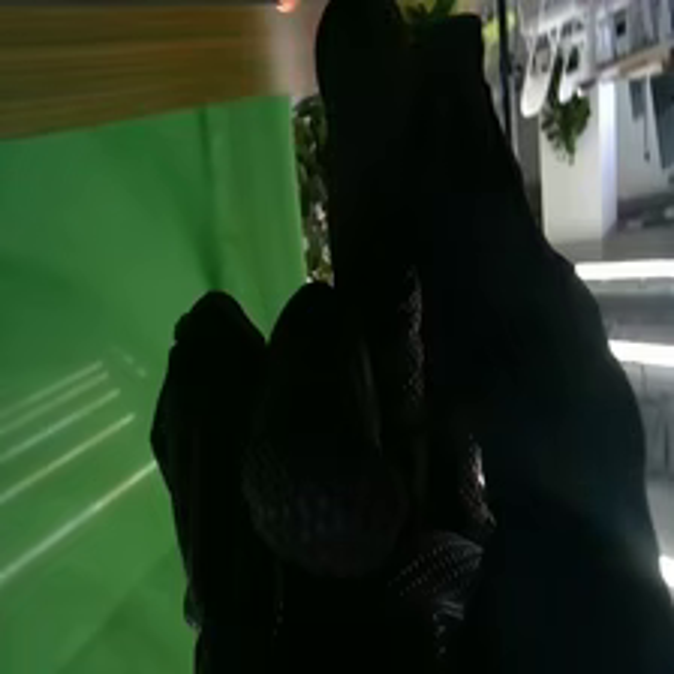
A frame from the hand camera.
**Question:** How far is the spot at pixel column 46, row 296 from where the picture was taken?
**Answer:** Approximately 34.0 in

**Question:** Where along the depth axis is the spot at pixel column 218, row 242, counting from the camera?
**Answer:** Approximately 46.3 in

**Question:** What's the z-distance of the spot at pixel column 251, row 293 from the camera?
**Answer:** Approximately 48.7 in

**Question:** How far into the scene is the spot at pixel column 284, row 272, counting from the camera?
**Answer:** Approximately 50.8 in

**Question:** Distance of the spot at pixel column 278, row 299 from the lens?
**Answer:** Approximately 50.5 in

